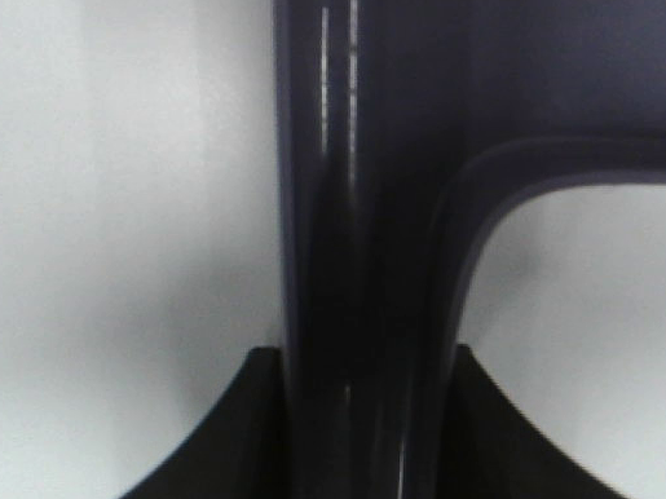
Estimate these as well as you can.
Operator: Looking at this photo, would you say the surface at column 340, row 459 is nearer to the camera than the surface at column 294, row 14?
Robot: No.
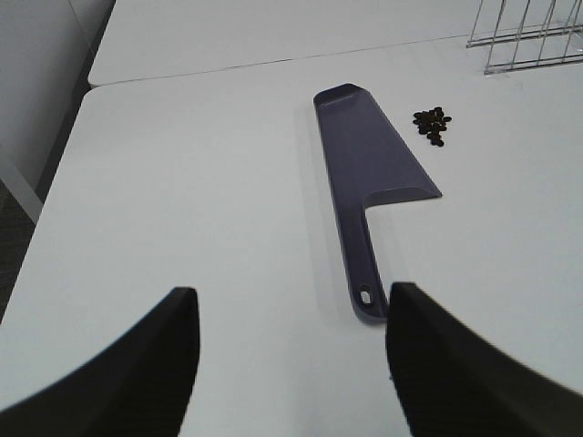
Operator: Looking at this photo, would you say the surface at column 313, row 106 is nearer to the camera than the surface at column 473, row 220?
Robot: No.
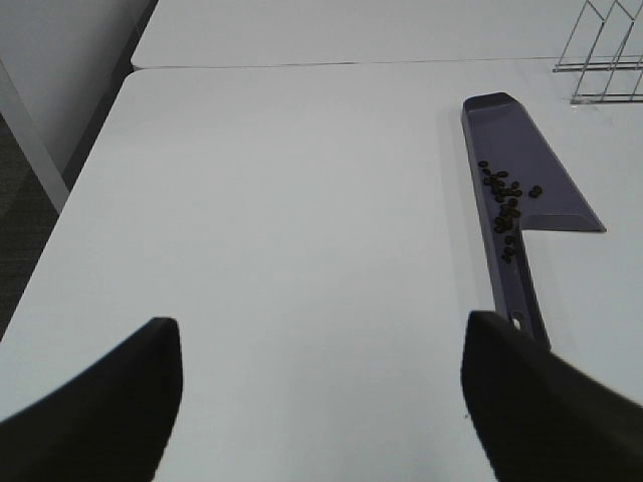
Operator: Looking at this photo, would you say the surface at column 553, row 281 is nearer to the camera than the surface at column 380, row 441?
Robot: No.
